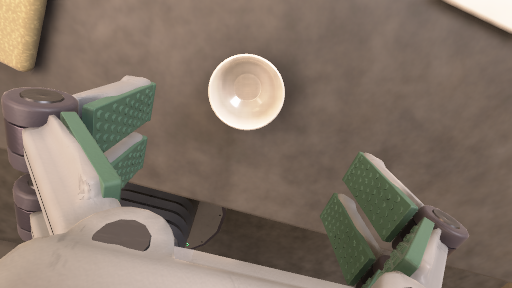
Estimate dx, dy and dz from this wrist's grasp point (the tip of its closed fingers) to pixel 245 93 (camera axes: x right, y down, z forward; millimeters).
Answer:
(-9, -69, 144)

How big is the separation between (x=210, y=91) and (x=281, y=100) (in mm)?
75

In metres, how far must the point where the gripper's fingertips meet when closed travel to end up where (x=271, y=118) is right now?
0.126

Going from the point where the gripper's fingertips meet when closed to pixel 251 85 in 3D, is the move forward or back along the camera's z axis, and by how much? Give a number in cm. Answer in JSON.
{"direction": "forward", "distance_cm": 14.0}

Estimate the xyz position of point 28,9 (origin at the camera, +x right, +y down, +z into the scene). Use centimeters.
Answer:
(-22.5, -13.3, 22.4)

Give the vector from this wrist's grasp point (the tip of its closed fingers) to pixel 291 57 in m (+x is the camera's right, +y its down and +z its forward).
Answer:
(0.045, -0.109, 0.134)

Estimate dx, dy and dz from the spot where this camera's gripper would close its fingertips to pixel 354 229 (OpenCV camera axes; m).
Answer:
(0.053, 0.034, -0.016)

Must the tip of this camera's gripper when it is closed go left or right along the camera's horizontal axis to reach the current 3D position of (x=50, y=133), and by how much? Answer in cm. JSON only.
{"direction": "left", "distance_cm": 4.8}

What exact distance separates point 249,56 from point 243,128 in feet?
0.248

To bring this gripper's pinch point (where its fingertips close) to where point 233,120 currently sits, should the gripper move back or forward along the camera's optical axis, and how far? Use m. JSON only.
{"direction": "forward", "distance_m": 0.128}

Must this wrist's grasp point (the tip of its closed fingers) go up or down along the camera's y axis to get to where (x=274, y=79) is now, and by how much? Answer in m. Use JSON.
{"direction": "up", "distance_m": 0.079}

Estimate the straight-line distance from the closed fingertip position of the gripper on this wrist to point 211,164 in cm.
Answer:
20.5

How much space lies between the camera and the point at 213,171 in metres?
0.329

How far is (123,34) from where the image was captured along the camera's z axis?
0.251 metres

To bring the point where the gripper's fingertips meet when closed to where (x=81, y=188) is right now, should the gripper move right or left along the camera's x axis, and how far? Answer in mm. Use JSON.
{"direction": "left", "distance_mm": 31}

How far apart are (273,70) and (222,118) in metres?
0.074

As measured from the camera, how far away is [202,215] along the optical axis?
1.037m

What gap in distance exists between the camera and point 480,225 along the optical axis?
0.380m

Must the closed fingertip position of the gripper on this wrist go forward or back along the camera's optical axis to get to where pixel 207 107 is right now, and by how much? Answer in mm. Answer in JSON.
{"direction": "forward", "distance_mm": 159}

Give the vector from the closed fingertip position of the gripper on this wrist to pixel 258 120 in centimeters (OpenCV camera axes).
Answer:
(0.7, -3.5, 13.1)
